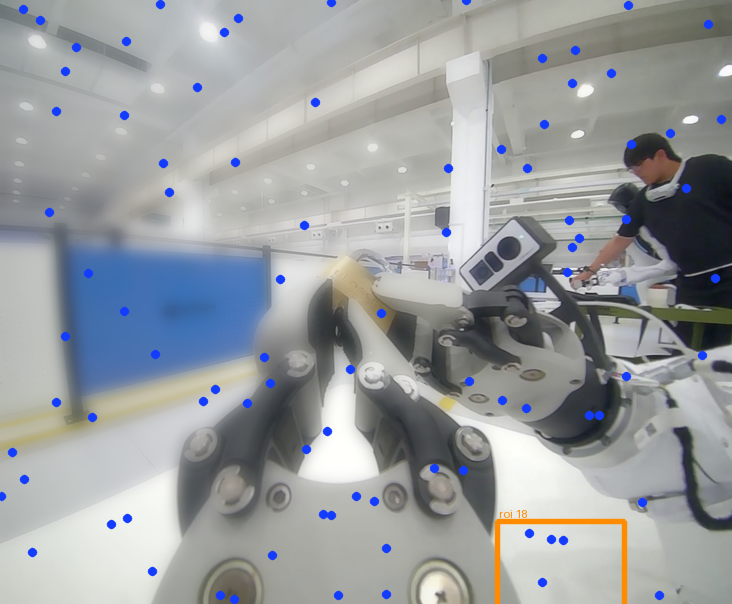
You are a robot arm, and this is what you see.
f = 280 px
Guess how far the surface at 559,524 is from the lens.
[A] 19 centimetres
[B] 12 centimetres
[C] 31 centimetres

C

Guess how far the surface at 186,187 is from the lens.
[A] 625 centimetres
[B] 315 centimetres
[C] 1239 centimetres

A

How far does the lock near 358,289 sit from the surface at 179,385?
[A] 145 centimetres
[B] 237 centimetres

B

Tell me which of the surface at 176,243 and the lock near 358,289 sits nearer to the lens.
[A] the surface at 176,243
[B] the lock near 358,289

B

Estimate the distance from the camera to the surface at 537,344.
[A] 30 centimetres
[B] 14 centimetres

B

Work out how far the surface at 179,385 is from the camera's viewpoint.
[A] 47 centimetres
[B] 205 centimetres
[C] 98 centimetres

B

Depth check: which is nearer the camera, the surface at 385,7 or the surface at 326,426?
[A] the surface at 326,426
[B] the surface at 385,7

A

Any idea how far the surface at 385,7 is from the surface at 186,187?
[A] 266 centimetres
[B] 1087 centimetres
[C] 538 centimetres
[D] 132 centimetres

C

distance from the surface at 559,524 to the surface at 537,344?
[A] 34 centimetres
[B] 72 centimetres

A

